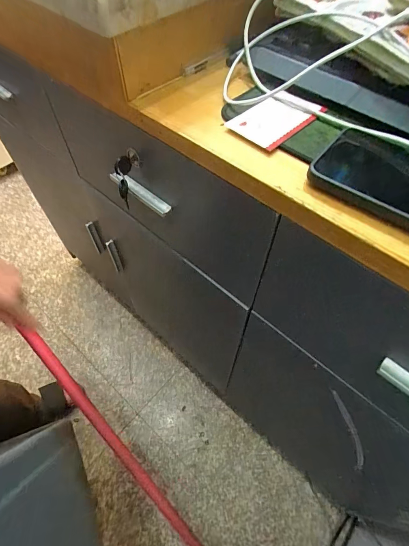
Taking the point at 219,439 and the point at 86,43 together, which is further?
the point at 219,439

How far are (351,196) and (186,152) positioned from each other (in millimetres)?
152

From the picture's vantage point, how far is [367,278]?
58.0cm

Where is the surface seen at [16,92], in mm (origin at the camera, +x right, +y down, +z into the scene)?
(-311, -299, 507)

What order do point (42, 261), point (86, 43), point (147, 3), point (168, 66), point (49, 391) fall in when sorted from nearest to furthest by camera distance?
point (147, 3)
point (86, 43)
point (168, 66)
point (49, 391)
point (42, 261)

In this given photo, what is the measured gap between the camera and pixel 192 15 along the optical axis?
306 mm

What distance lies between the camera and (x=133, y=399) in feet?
3.148

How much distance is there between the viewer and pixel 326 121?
0.284 metres

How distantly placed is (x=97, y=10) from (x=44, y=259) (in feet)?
3.829

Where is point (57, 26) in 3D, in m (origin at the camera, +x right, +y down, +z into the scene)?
(-0.146, -0.246, 0.305)

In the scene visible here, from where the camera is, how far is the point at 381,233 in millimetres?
215

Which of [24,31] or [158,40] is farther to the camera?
[24,31]

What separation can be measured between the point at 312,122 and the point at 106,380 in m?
0.955

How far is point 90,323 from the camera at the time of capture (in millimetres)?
1106

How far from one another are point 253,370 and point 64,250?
34.91 inches

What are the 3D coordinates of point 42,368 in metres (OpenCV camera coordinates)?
(-0.537, 0.317, 1.013)

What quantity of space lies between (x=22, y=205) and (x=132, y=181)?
1.322 m

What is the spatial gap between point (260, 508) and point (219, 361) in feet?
1.292

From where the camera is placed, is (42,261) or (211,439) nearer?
(211,439)

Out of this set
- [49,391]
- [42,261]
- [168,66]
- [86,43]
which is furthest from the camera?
[42,261]

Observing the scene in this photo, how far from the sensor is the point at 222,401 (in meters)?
0.964

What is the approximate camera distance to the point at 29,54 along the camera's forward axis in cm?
39.1

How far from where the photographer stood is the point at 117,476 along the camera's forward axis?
0.848 meters
